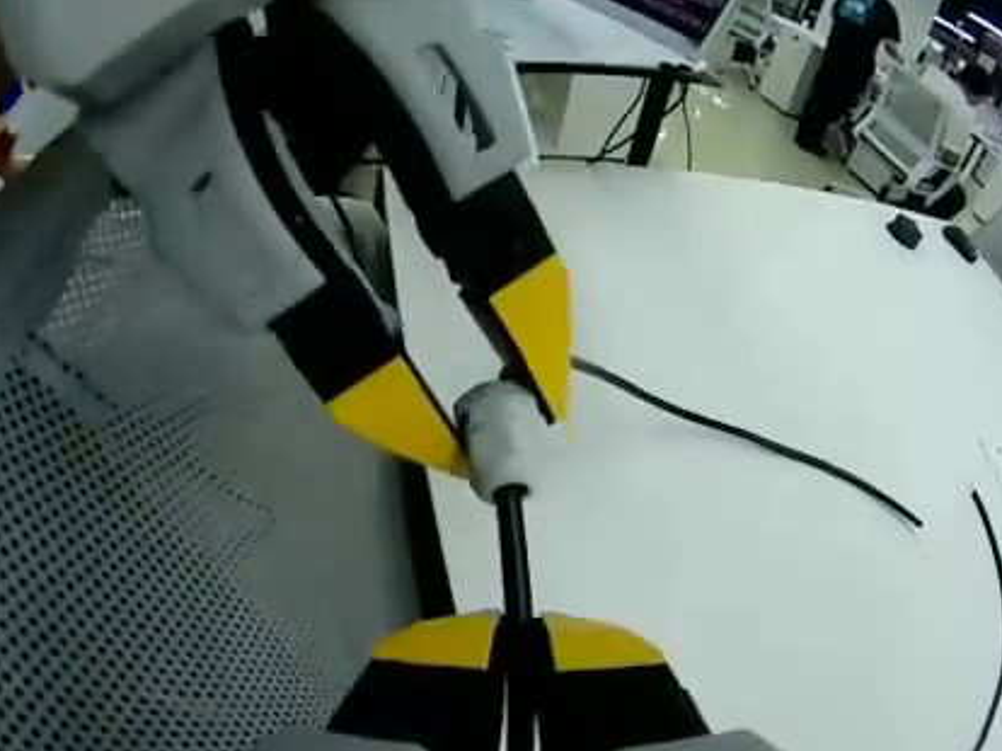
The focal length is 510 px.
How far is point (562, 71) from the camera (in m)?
0.398
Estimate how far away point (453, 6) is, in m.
0.082
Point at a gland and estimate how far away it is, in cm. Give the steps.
Pixel: (499, 434)
Edge pixels: (495, 381), (520, 495)
Size in pixels = sqrt((520 - 495)^2 + (495 - 381)^2) = 117 px
True size: about 2.9 cm
Distance = focal length * true size / size in pixels = 510 * 2.9 / 117 = 12.6 cm
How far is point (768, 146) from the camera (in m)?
2.674
